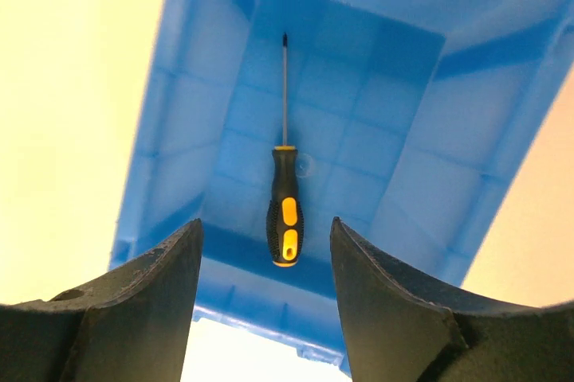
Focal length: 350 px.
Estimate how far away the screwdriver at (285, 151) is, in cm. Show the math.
Real span ≈ 15.8 cm
Opposite edges: (285, 34), (285, 266)
Span in the image = 266 - 34 = 232 px
Depth = focal length · real span / span in the image = 350 · 15.8 / 232 = 23.8 cm
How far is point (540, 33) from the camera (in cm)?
12.9
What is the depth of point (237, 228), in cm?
26.6
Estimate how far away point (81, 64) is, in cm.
24.9
